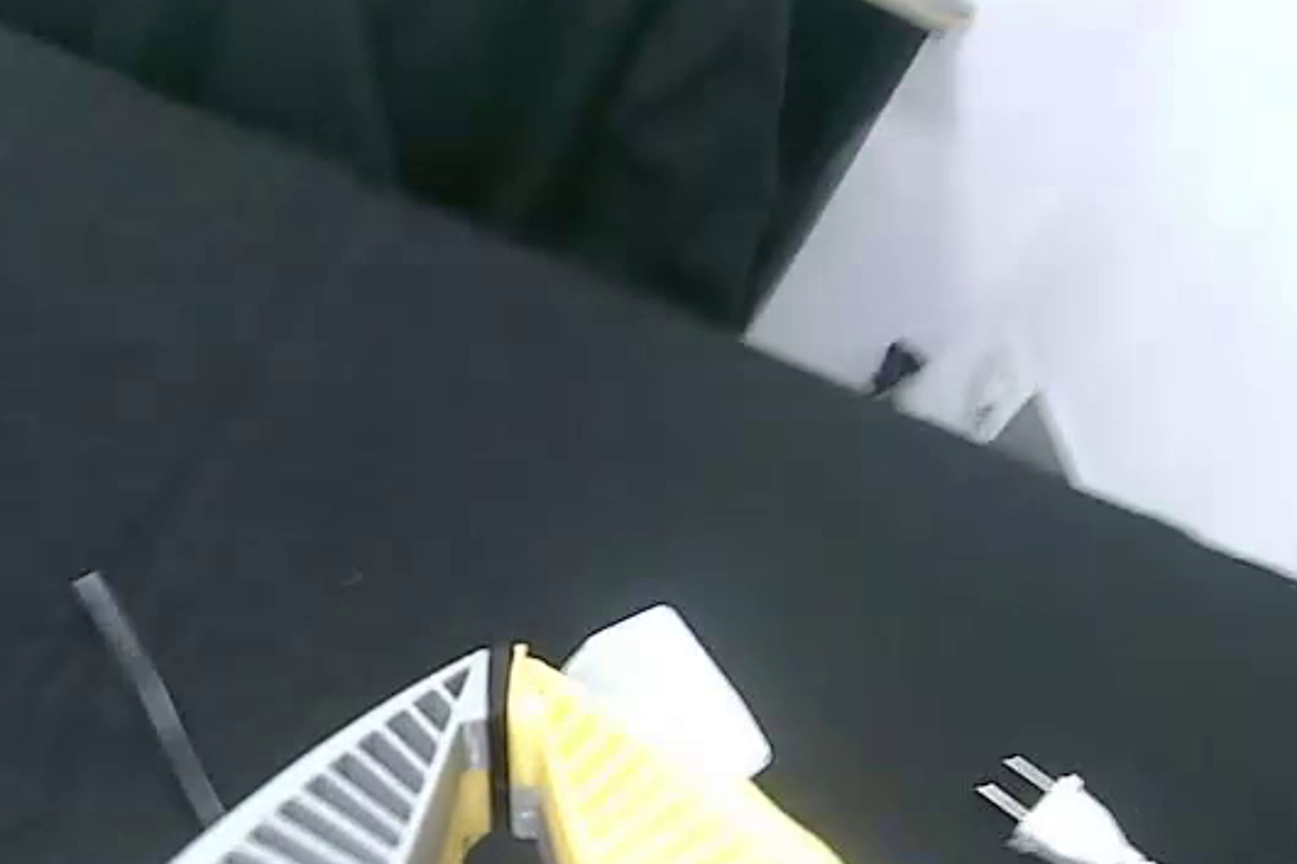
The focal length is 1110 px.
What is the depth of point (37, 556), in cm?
26.7
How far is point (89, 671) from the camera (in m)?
0.250
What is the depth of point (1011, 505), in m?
0.461
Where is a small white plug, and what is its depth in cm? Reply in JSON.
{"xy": [1068, 828], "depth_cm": 31.1}
